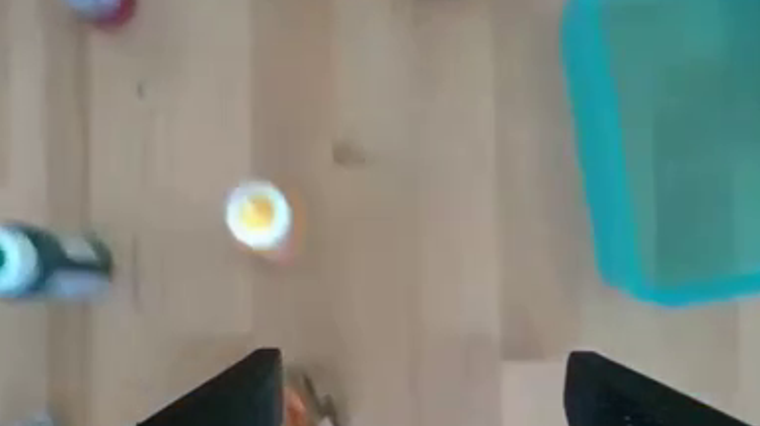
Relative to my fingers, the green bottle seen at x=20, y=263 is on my left.
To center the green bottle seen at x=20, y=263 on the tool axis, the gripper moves 16.1 cm to the left and 3.8 cm down.
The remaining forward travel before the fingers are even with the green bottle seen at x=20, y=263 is 16.3 cm.
